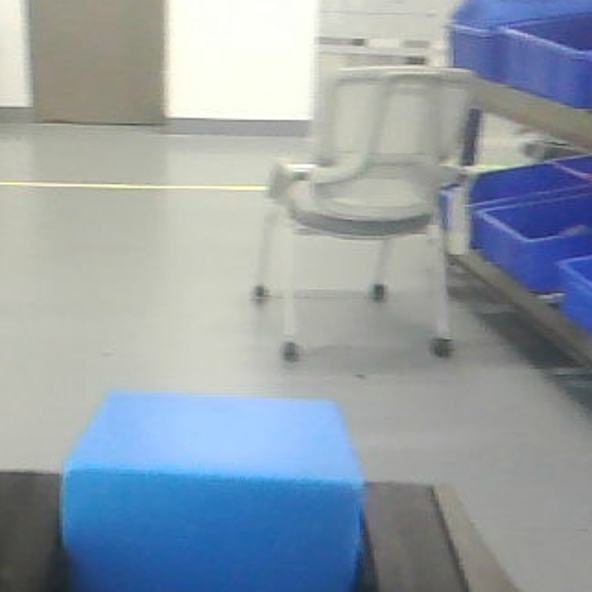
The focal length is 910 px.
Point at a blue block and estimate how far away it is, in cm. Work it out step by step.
Pixel: (211, 508)
Edges: (71, 559), (355, 576)
Apparent size = sqrt((355 - 71)^2 + (576 - 559)^2) = 285 px
Physical size: about 3.2 cm
Distance from the camera = focal length * physical size / apparent size = 910 * 3.2 / 285 = 10.2 cm
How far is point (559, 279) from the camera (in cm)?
255.3
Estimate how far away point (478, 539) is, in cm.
10.2
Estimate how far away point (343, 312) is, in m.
2.966
